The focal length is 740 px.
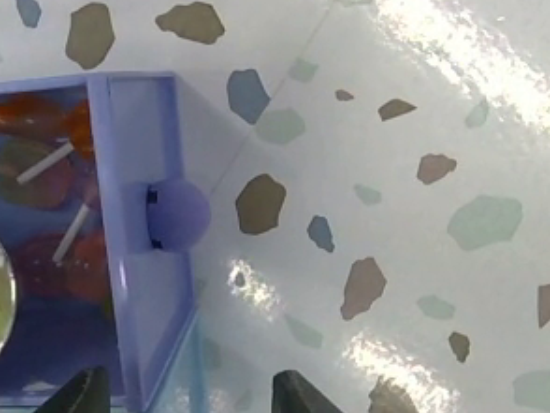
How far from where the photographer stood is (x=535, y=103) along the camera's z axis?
21.7 cm

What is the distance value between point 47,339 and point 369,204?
10.3 cm

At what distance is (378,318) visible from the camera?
0.764ft

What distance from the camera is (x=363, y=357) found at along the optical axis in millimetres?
236

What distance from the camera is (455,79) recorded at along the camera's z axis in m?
0.217

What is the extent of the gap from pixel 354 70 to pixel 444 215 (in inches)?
1.98

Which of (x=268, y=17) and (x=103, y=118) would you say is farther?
(x=268, y=17)

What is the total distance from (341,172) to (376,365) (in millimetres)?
63

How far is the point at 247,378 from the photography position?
24.0cm

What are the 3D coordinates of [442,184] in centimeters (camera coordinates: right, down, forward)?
(4.8, -0.6, 22.3)

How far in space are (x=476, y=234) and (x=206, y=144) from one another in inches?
3.32

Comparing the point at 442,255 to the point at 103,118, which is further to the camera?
the point at 442,255

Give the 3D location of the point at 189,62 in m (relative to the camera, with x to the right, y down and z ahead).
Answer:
(-0.025, -0.042, 0.220)

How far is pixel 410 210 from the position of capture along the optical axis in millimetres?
225

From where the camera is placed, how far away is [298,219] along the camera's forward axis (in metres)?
0.228

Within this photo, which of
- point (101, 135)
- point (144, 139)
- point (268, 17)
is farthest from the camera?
point (268, 17)

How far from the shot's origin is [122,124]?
160 mm

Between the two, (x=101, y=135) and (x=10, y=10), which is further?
(x=10, y=10)

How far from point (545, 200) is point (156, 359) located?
0.406ft

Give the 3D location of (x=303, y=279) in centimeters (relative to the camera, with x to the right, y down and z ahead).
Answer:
(0.9, 2.3, 23.2)

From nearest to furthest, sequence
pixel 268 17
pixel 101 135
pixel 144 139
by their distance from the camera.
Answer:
pixel 101 135 < pixel 144 139 < pixel 268 17

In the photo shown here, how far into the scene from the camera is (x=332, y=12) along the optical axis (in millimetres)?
215

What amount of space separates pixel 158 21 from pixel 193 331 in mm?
94
